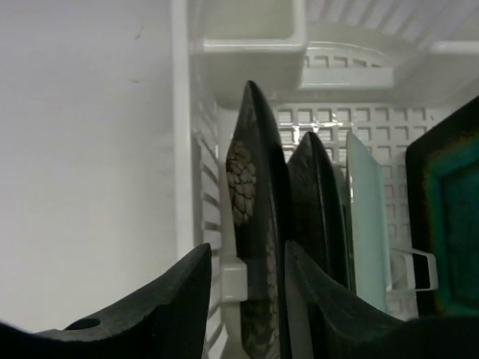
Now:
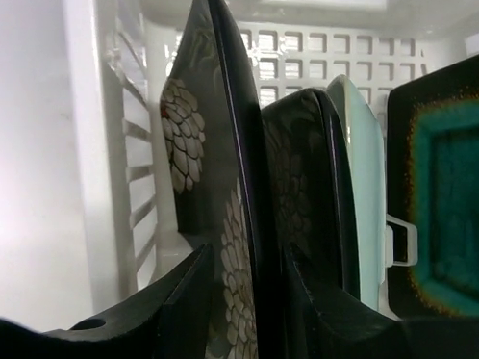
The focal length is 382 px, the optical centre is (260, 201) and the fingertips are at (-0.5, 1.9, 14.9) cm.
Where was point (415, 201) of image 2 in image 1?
[433, 234]
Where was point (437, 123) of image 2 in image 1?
[441, 168]
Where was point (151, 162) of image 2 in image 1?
[219, 205]
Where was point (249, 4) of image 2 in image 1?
[290, 91]
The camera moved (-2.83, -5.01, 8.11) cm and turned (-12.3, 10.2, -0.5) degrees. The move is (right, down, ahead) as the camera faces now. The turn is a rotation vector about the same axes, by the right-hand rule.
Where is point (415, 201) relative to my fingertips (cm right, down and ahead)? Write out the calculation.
Same point in image 1: (433, 234)
Lens distortion: small
With the camera's turn undone = (433, 234) rotated by (12.3, -10.2, 0.5) degrees = (357, 153)
Parallax in x = 357 - 415 = -58 px
Pixels from centre = 357 - 260 = 97 px
Depth = (focal length * move right - pixels from centre * move ahead) / parallax = (382 * (-2.83) - 97 * 8.11) / (-58) = (-1081.06 - 786.67) / (-58) = -1867.73 / (-58) = 32.2 cm
Right of the camera = (x - centre x) * depth / focal length = (415 - 260) * 32.2 / 382 = 13.1 cm
Down from the camera = (y - centre y) * depth / focal length = (201 - 201) * 32.2 / 382 = 0.0 cm
Offset = (right, down, depth) - fingertips = (13.1, 0.0, 32.2) - (-0.5, 1.9, 14.9) = (13.6, -1.9, 17.3) cm
Between the fingers? no
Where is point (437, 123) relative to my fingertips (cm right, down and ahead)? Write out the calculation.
Same point in image 1: (441, 168)
Lens distortion: small
With the camera's turn undone = (441, 168) rotated by (12.3, -10.2, 0.5) degrees = (369, 89)
Parallax in x = 369 - 437 = -68 px
Pixels from centre = 369 - 260 = 109 px
Depth = (focal length * move right - pixels from centre * move ahead) / parallax = (382 * (-2.83) - 109 * 8.11) / (-68) = (-1081.06 - 883.99) / (-68) = -1965.05 / (-68) = 28.9 cm
Right of the camera ≈ 13.5 cm
Down from the camera ≈ -6.0 cm
Offset = (right, down, depth) - fingertips = (13.5, -6.0, 28.9) - (-0.5, 1.9, 14.9) = (14.0, -7.9, 14.0) cm
Between the fingers? no
